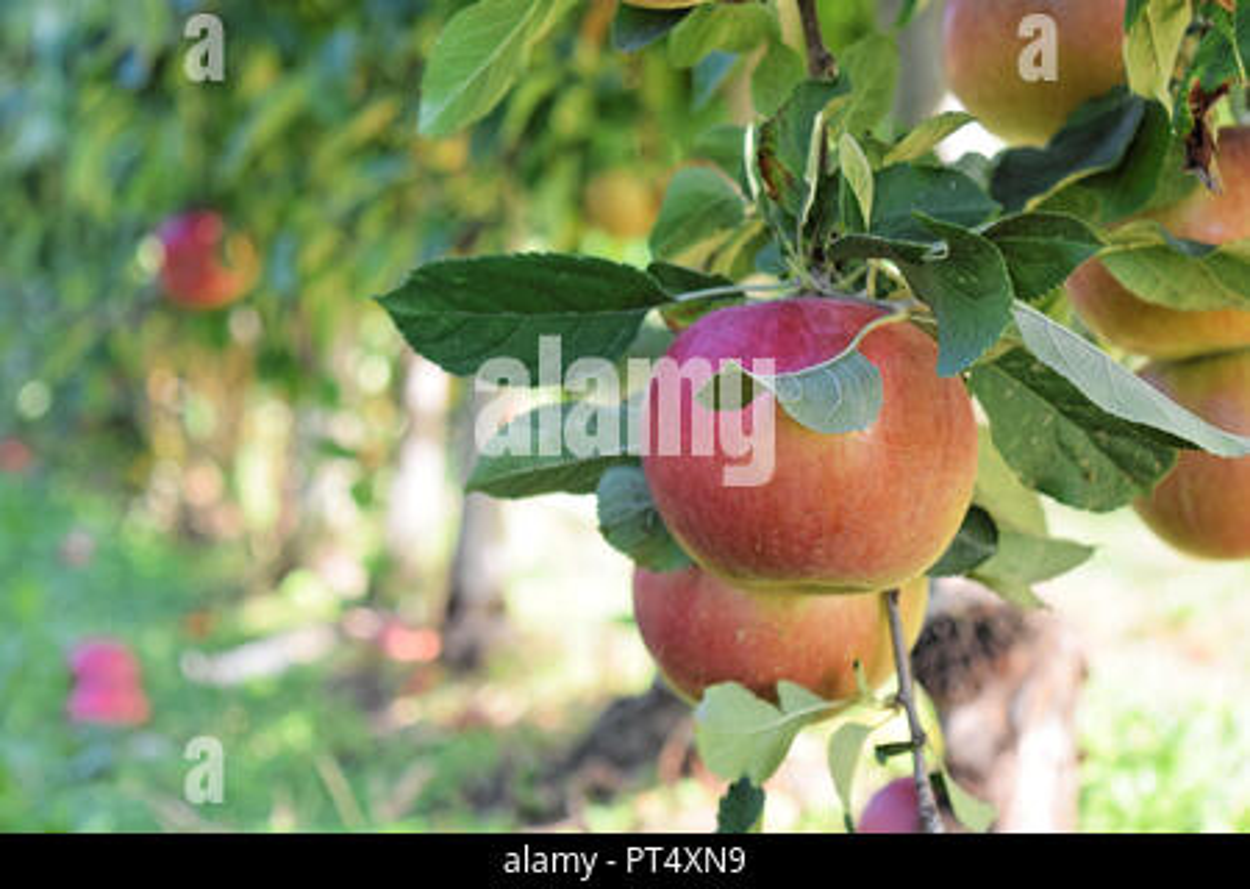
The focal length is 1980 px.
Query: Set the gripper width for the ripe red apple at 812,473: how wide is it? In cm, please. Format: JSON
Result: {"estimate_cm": 7.6}
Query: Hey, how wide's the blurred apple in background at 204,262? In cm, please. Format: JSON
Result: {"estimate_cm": 6.9}
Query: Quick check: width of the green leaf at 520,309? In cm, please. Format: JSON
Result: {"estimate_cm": 3.1}
